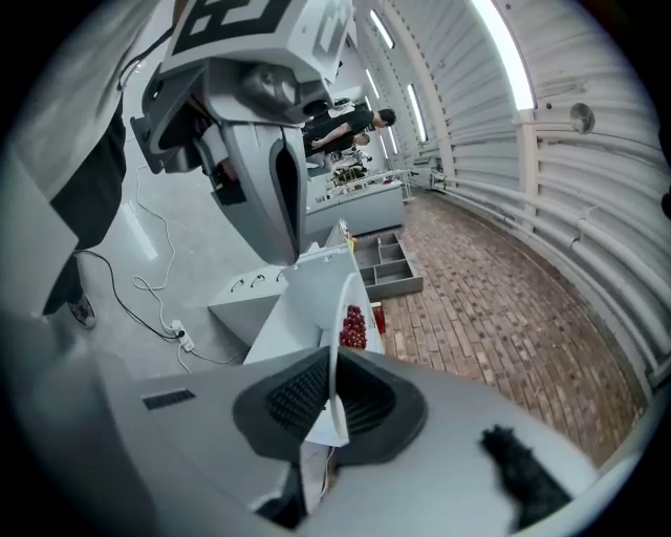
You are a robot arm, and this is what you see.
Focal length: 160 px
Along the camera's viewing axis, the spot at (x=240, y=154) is 62 millimetres out.
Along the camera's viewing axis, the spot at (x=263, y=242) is 109 millimetres out.
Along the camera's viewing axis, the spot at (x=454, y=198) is 2159 millimetres out.
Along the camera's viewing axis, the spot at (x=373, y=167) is 5297 millimetres out.
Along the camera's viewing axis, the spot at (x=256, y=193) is 78 millimetres out.
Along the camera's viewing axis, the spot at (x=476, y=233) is 1346 millimetres out.
